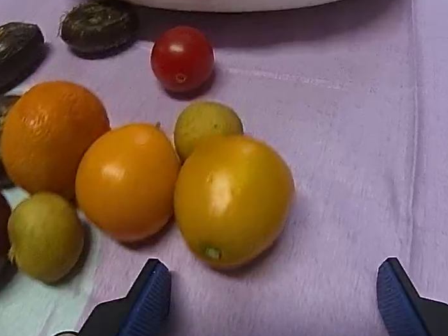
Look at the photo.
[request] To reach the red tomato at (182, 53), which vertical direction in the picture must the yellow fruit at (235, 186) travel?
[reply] Up
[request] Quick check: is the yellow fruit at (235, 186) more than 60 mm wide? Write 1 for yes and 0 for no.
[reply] 0
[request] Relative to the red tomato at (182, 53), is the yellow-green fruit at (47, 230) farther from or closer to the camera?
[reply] Closer
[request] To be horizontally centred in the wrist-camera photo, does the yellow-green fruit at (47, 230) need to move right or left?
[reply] Right
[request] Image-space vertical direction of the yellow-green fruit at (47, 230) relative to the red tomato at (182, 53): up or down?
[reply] Down
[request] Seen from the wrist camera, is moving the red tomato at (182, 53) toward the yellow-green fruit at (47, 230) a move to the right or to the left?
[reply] Left
